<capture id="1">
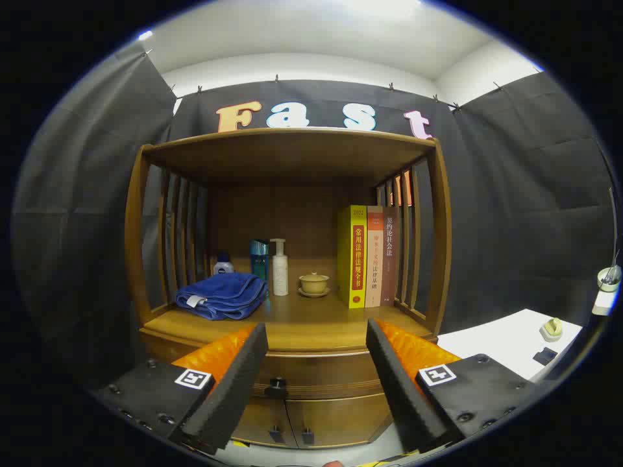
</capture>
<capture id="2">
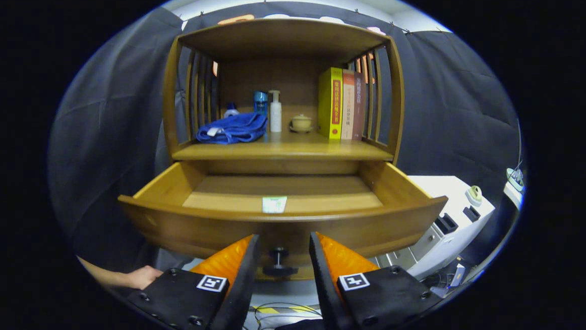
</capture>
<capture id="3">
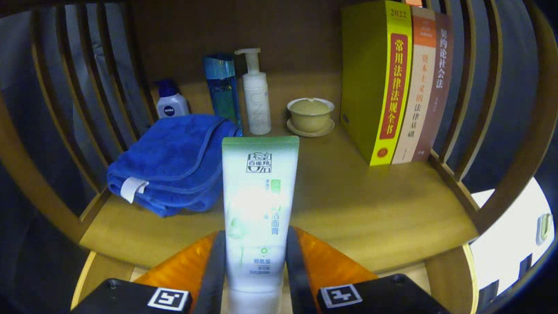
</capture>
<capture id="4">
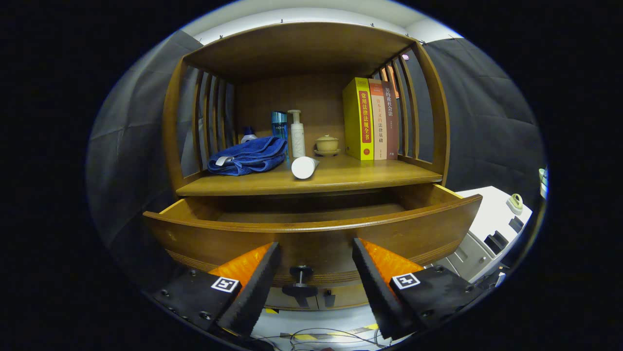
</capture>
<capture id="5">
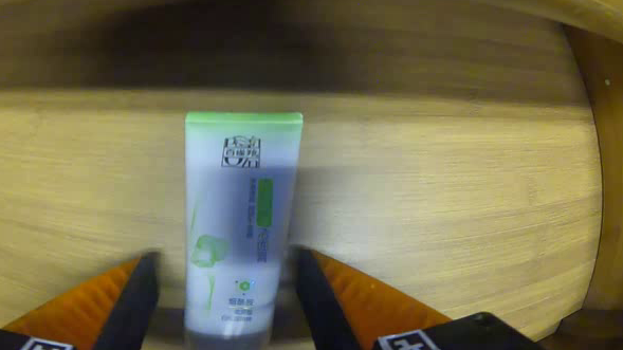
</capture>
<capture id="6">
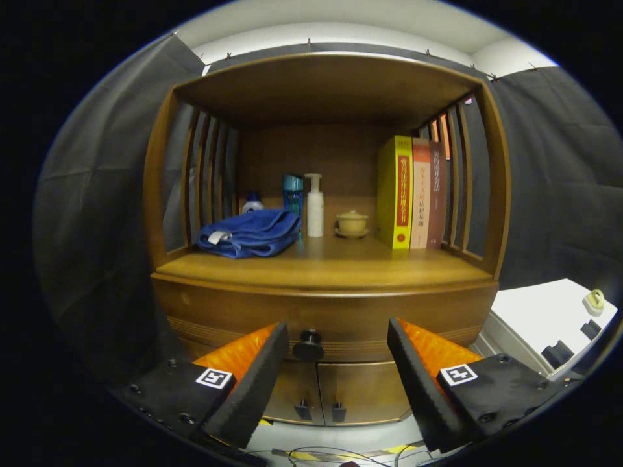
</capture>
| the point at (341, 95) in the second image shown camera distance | 0.50 m |
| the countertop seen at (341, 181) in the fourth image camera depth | 0.26 m |
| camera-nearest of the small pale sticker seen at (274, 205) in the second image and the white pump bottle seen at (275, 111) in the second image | The small pale sticker |
